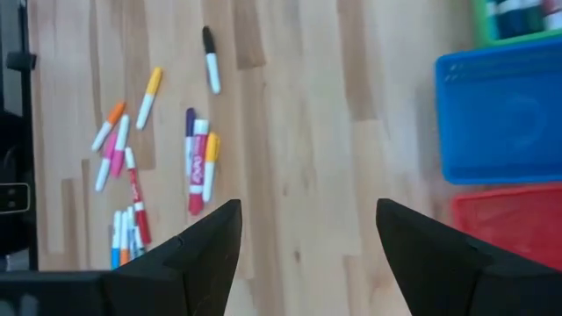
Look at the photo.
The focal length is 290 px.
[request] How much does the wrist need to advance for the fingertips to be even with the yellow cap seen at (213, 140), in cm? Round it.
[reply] 25 cm
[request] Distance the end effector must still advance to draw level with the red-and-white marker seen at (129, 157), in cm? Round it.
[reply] 28 cm
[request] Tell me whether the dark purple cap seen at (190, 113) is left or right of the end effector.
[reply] left
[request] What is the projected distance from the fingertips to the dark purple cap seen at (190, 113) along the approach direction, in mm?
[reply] 276 mm
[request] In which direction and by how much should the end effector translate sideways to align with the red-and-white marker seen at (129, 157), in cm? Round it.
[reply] 22 cm left
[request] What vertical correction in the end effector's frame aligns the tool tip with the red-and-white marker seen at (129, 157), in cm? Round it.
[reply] 8 cm down
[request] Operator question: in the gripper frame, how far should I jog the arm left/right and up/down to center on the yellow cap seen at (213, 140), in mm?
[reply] 97 mm left, 48 mm down
